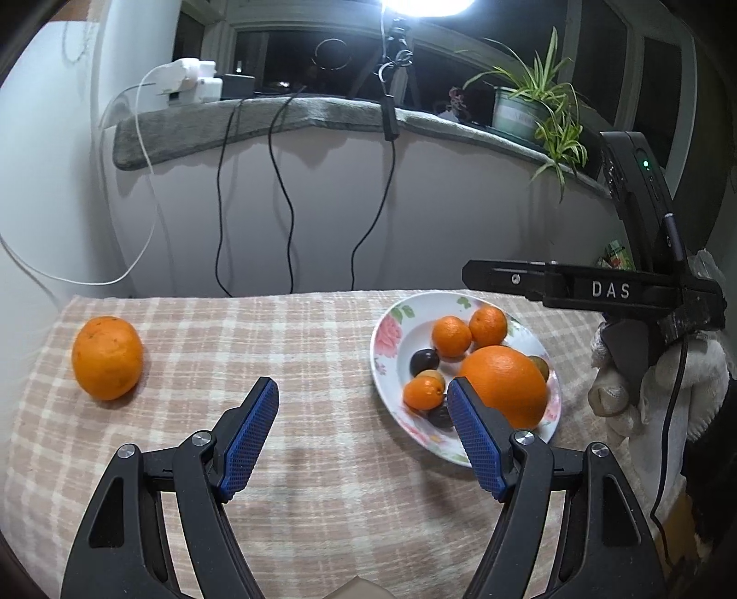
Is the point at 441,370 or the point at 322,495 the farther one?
the point at 441,370

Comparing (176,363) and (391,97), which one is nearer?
(176,363)

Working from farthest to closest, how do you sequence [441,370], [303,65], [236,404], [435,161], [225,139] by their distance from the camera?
[303,65]
[435,161]
[225,139]
[441,370]
[236,404]

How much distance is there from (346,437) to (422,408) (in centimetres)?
6.0

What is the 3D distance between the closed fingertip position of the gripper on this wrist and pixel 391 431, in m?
0.093

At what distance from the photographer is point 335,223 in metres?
0.445

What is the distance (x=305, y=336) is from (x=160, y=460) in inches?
7.72

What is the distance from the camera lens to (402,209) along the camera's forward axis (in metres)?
0.450

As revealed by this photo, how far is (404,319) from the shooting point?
255 mm

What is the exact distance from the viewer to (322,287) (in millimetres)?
527

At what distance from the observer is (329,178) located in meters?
0.391

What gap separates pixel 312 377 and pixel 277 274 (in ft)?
1.001

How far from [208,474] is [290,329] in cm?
20.3

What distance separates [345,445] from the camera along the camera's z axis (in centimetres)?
18.5

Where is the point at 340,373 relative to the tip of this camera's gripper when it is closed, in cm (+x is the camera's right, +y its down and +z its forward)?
(-1.9, 2.2, 10.2)

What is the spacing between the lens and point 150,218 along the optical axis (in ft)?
1.148

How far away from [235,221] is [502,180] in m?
0.470

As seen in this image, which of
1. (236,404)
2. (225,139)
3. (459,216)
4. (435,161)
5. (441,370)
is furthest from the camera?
(459,216)

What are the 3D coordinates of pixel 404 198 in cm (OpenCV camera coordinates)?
(6.7, -17.6, 43.8)

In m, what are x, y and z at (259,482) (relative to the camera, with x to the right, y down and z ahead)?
(-0.069, 0.117, 0.153)

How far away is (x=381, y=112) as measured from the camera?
32.8 centimetres

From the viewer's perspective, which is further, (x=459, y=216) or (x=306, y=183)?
(x=459, y=216)

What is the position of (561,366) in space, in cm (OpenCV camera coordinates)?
(23.6, 7.1, 27.2)

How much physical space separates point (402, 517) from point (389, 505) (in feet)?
0.042

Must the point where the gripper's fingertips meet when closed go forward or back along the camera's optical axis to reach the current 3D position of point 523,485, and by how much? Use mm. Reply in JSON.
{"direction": "back", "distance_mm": 78}

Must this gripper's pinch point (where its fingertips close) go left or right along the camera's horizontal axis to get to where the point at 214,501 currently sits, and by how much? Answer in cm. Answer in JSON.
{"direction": "left", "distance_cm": 3.6}

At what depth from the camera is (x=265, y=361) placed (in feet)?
0.750
